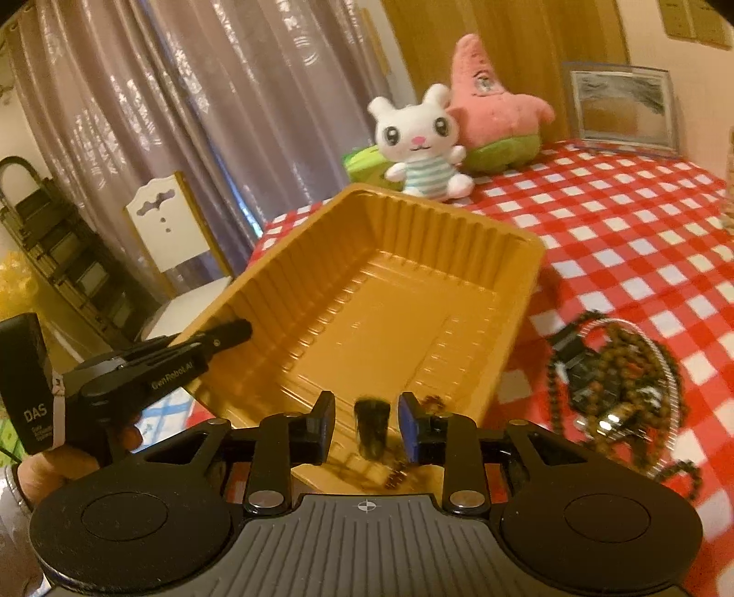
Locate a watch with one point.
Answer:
[581,366]

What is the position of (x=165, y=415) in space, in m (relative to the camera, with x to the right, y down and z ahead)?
(-0.535, 0.260, 0.776)

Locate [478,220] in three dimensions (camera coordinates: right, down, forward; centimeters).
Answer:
(10.4, -9.0, 30.0)

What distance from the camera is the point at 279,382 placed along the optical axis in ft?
0.94

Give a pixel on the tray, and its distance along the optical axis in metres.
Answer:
[390, 299], 0.340 metres

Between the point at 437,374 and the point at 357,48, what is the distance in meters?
1.40

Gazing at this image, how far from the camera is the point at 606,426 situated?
0.17m

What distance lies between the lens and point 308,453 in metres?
0.09

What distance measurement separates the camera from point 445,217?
0.32m

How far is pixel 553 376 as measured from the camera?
0.24 m

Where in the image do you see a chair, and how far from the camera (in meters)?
[170, 230], 1.283 meters

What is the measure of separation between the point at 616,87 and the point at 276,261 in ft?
2.13

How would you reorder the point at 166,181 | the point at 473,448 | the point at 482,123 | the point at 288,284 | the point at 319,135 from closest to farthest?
the point at 473,448, the point at 288,284, the point at 482,123, the point at 166,181, the point at 319,135

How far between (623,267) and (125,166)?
6.409ft

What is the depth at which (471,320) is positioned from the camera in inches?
12.06

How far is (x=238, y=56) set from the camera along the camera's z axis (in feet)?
3.47

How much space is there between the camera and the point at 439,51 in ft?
1.54

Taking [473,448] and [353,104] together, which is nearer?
[473,448]

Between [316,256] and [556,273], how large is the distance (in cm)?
24.6

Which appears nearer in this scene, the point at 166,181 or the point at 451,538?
the point at 451,538
